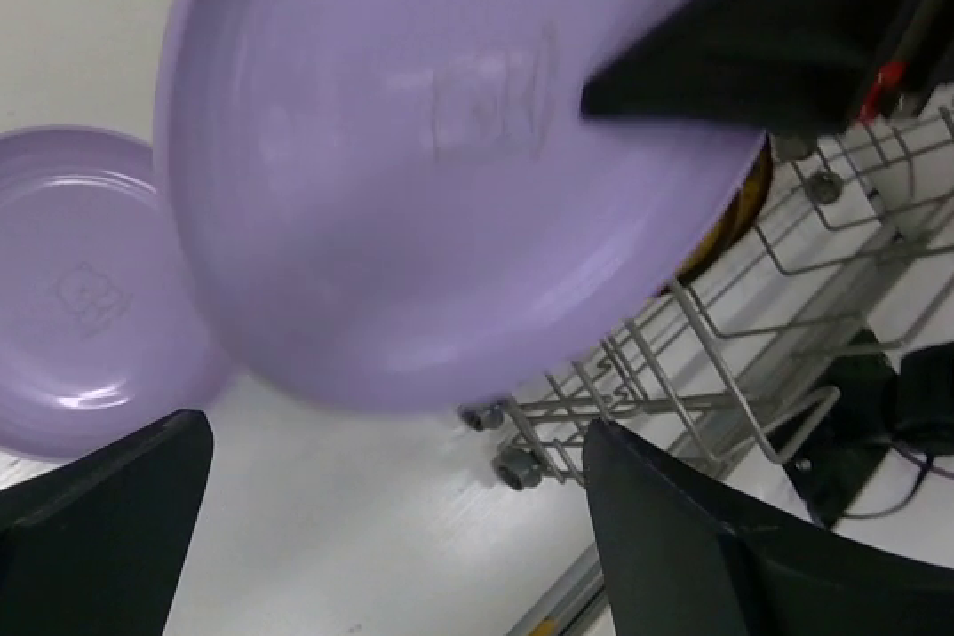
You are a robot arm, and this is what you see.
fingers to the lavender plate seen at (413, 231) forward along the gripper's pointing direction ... 8 centimetres
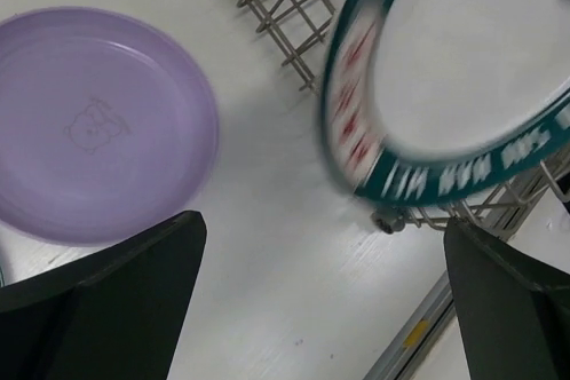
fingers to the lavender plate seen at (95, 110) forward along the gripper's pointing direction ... 20 centimetres
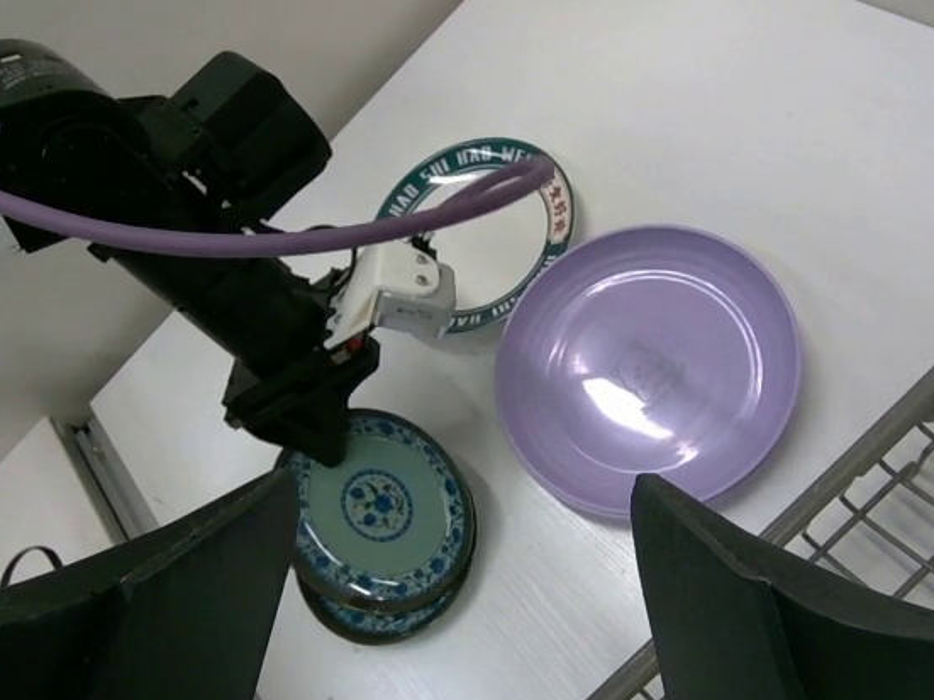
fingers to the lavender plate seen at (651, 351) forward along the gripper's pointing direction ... 24 centimetres
